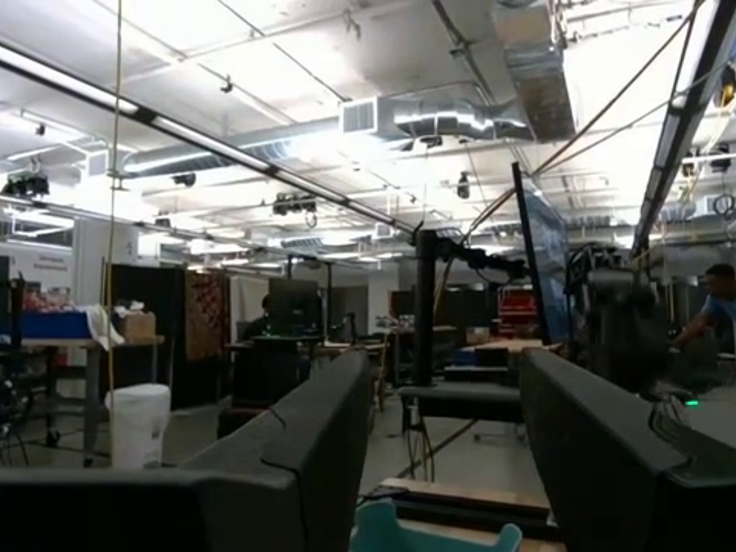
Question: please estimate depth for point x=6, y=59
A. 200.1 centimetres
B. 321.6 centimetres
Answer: B

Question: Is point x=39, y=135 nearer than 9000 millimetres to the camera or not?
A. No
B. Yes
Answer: B

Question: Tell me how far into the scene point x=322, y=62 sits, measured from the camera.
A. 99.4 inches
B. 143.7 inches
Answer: B

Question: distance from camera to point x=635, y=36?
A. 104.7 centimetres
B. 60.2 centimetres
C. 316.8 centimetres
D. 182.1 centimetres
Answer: C

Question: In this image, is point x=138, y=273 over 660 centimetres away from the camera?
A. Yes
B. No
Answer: B

